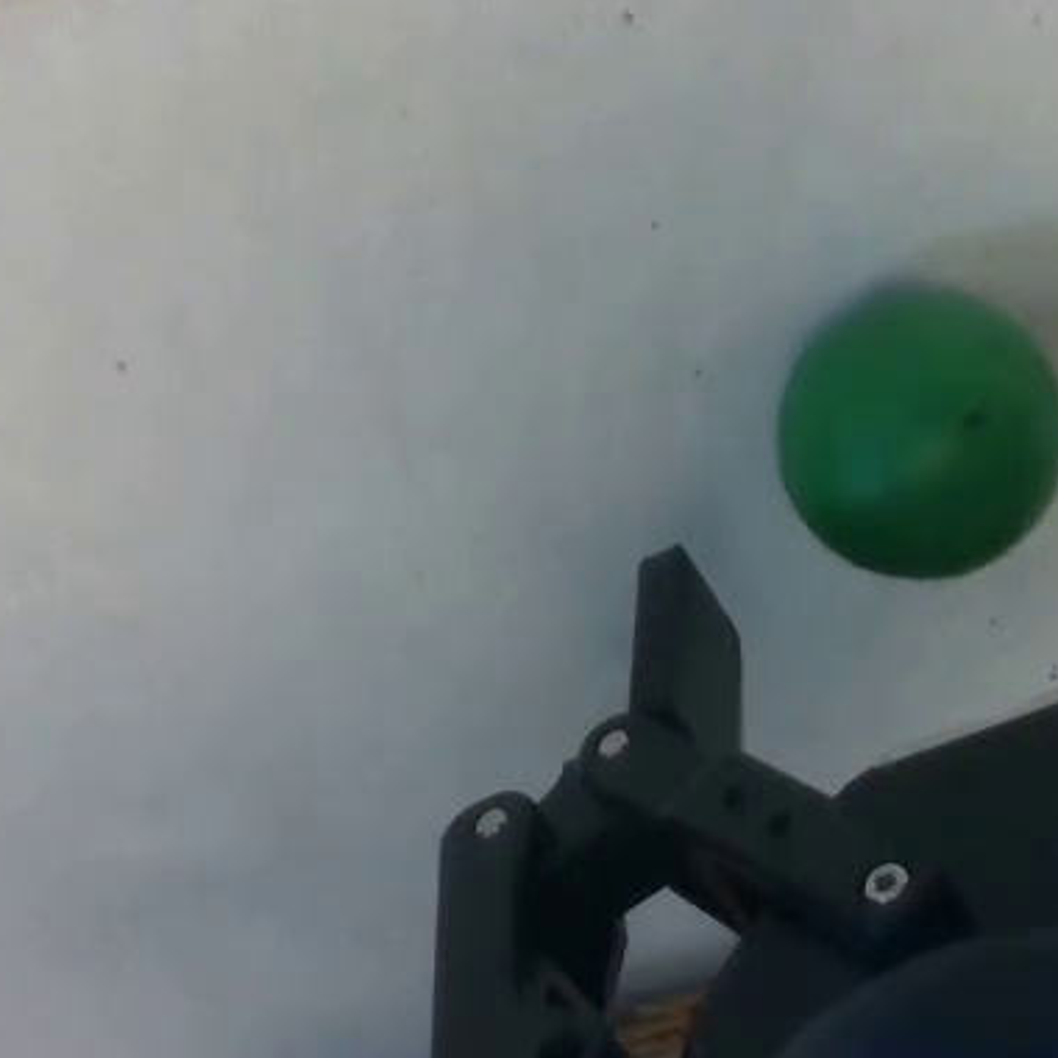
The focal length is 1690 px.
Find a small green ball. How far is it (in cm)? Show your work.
Position in the image: (920, 432)
Edge pixels: (922, 285), (922, 577)
Apparent size = 577 - 285 = 292 px
Actual size ≈ 4.3 cm
Distance from the camera = focal length · actual size / apparent size = 1690 · 4.3 / 292 = 24.9 cm
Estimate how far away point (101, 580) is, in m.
0.309
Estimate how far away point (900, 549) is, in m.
0.250
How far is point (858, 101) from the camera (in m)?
0.243
